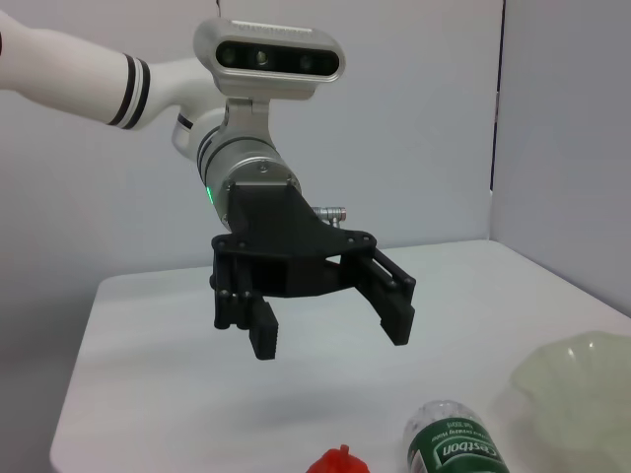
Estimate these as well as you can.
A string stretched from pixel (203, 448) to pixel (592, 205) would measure 53.5 centimetres.
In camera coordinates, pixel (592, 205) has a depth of 73.2 centimetres.
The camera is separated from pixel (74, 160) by 77.8 centimetres.
